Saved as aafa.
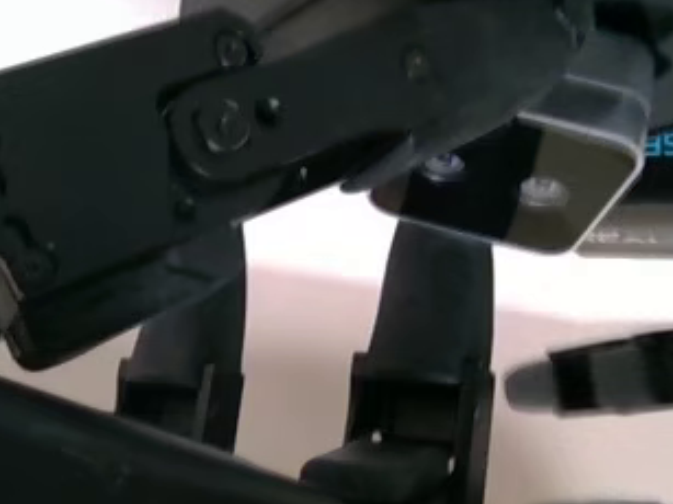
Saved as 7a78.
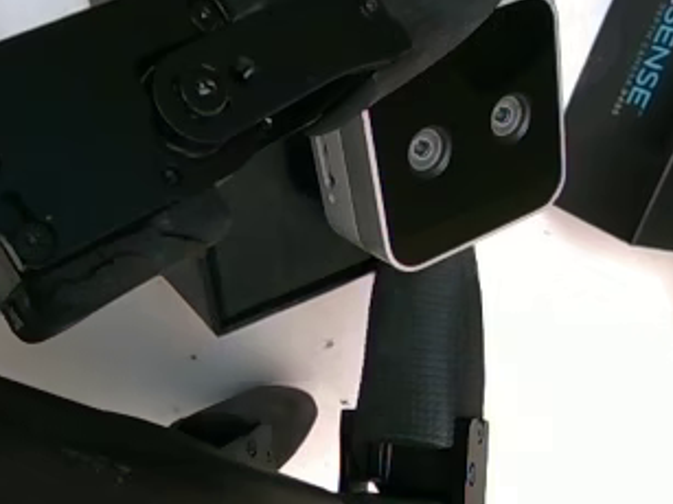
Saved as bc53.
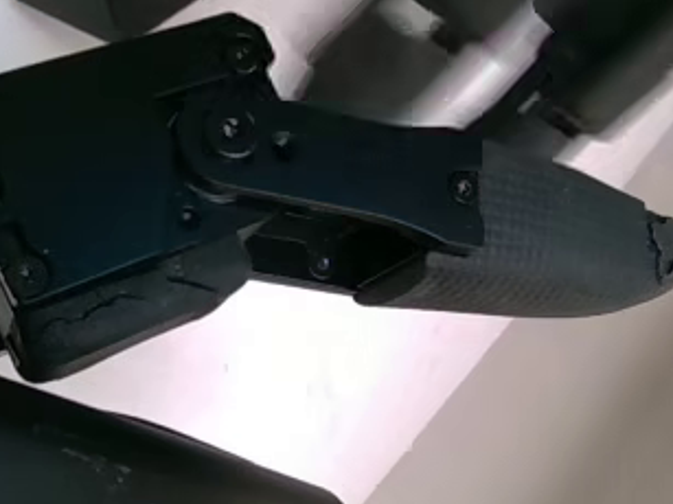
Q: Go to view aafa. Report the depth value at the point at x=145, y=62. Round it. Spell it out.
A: Eight centimetres.
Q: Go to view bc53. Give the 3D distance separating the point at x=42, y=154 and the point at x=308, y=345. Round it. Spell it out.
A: Thirty-nine centimetres.
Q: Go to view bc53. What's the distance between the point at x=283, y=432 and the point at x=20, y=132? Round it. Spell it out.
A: Forty-three centimetres.
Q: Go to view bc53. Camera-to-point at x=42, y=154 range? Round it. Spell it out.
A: Eight centimetres.
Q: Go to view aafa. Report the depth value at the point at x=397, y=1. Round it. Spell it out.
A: Thirteen centimetres.
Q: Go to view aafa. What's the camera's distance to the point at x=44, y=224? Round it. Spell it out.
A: Eight centimetres.
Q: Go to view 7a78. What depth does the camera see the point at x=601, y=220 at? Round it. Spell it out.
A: Twenty-five centimetres.
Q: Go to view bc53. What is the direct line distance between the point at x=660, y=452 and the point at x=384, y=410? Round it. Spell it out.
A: Thirty-seven centimetres.
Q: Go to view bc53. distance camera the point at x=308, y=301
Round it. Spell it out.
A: Forty-four centimetres.
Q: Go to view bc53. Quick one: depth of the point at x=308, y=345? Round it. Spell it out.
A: Forty-seven centimetres.
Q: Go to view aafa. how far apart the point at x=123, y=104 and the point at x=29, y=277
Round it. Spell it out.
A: Two centimetres.
